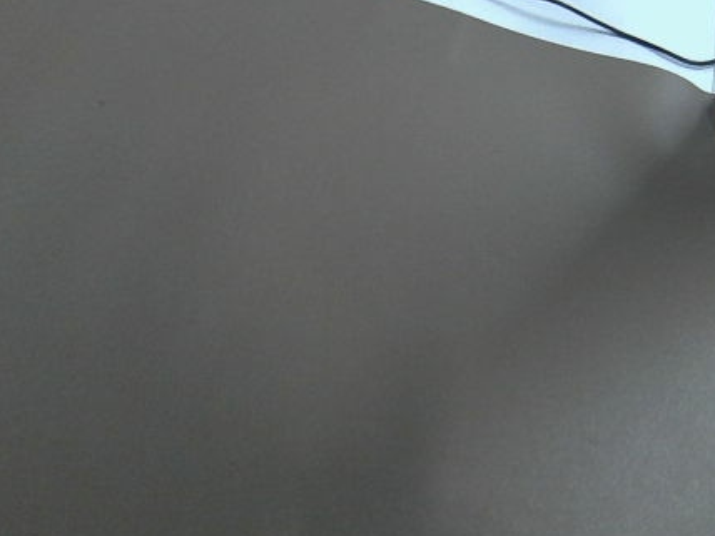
Is the surface at (109, 7) further away from the camera than the surface at (35, 419)? Answer yes or no.

yes

What's the distance to the surface at (413, 226) from the camera position?

29.2 centimetres

Using depth, how far is the surface at (632, 111) from the surface at (413, 226)?

12.5 centimetres

What is the depth value of the surface at (632, 111)?

33.9 centimetres

What depth does the camera see the surface at (441, 521) at?

23.5 centimetres

How far from the camera would you say the surface at (483, 313) is?

27.5 centimetres

Tell me the distance from the viewpoint to the surface at (463, 334).

27.0 centimetres

